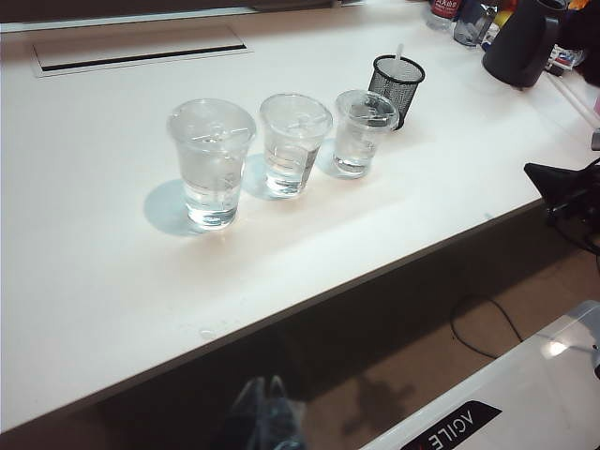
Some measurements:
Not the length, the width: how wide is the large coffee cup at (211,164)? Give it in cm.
Maybe 7.8 centimetres.
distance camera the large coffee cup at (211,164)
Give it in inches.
It's roughly 18.5 inches from the lens.
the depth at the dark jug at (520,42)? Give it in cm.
Estimated at 94.4 centimetres.
